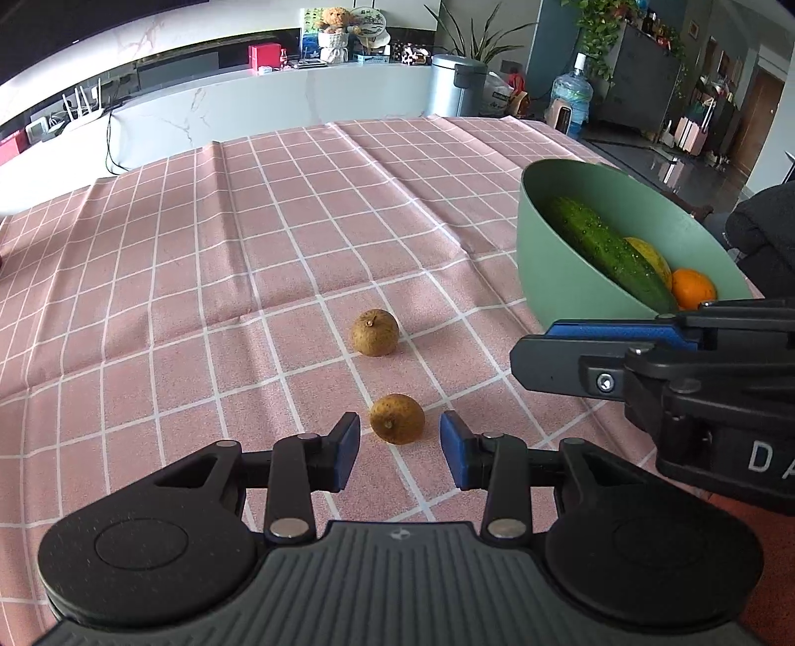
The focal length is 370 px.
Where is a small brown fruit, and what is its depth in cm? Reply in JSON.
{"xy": [396, 416], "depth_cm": 16.6}
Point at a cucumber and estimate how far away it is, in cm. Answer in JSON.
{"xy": [572, 220], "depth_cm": 22.6}
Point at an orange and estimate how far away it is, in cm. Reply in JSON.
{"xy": [691, 288], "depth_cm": 20.8}
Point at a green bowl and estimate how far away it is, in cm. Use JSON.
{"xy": [561, 285], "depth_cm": 18.0}
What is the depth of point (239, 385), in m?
0.188
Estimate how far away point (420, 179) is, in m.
0.361
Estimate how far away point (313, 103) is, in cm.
138.8
